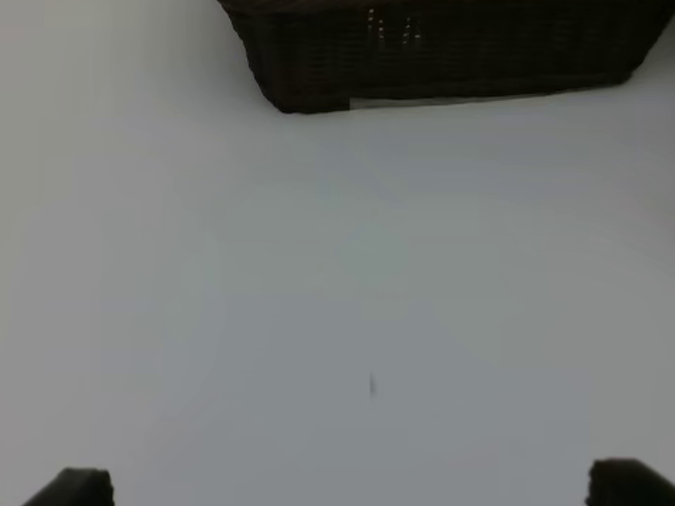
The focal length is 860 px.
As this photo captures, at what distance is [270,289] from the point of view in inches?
18.38

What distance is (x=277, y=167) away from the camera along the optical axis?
0.522 metres

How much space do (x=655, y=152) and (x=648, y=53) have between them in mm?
93

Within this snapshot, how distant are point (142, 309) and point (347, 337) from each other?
11.0 cm

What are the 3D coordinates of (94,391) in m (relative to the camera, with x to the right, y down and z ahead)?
(-0.121, 0.069, 0.427)

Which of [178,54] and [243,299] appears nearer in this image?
[243,299]

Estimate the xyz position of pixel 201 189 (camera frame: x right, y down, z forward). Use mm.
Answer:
(-81, -37, 510)

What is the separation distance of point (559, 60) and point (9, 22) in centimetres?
37.0

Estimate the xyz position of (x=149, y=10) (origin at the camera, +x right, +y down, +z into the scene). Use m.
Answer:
(-0.132, -0.170, 0.610)

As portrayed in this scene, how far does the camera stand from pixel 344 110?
21.85 inches

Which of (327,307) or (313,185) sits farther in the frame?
(313,185)

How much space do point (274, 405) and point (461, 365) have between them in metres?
0.096

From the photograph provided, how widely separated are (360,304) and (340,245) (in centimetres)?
4.2

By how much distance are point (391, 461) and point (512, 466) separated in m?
0.056

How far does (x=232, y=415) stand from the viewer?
1.378ft

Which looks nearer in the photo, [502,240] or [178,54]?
[502,240]

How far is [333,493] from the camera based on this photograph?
1.301 ft

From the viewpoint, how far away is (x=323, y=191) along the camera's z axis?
1.675 ft

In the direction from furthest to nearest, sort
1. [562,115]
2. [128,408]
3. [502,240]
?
[562,115] > [502,240] > [128,408]

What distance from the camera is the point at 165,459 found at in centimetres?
40.5

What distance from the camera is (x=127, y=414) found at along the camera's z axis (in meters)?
0.420

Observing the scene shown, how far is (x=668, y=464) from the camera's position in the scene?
1.337 feet

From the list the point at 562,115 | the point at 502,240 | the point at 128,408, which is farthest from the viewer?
the point at 562,115
